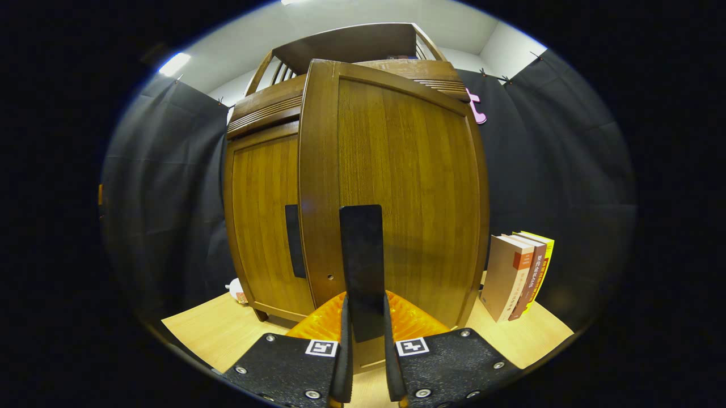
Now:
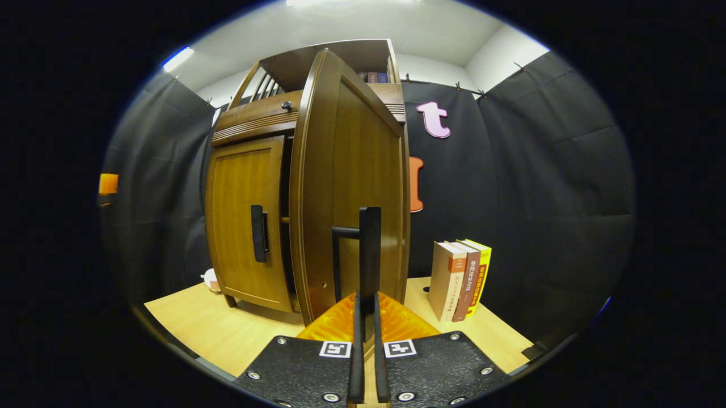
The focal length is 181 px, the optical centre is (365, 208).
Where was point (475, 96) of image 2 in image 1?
[501, 82]
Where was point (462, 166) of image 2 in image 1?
[503, 153]
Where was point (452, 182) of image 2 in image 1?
[495, 171]
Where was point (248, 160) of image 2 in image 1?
[274, 149]
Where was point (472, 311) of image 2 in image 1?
[527, 308]
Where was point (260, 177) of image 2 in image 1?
[294, 168]
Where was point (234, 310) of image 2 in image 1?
[265, 325]
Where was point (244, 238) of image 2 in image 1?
[277, 247]
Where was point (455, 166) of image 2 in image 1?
[496, 153]
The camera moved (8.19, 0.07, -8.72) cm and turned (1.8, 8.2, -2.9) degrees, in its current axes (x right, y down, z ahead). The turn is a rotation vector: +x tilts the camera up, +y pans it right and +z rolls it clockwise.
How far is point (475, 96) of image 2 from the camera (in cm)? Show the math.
Match in image 1: (501, 82)
Lens distortion: too large to triangulate
Estimated depth ~ 97.7 cm
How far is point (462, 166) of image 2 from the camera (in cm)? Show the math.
Match in image 1: (503, 153)
Lens distortion: too large to triangulate
Estimated depth ~ 94.3 cm
